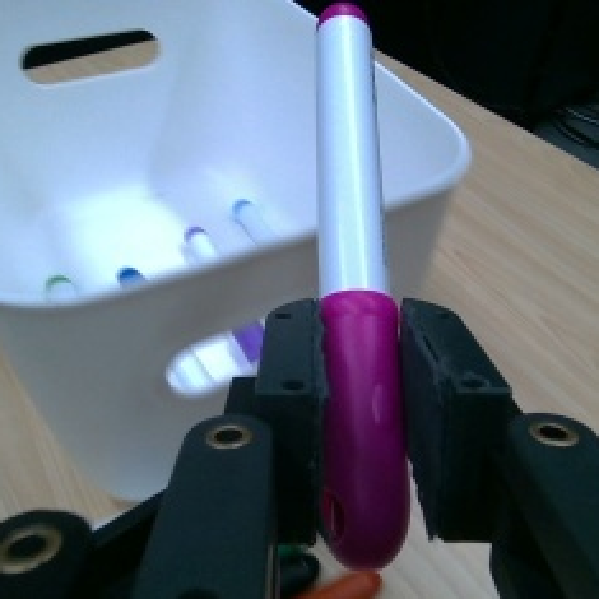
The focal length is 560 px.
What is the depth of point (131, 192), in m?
0.400
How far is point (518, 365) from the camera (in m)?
0.322
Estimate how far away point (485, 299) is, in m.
0.357
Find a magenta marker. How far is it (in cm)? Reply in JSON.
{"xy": [363, 457], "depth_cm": 8.4}
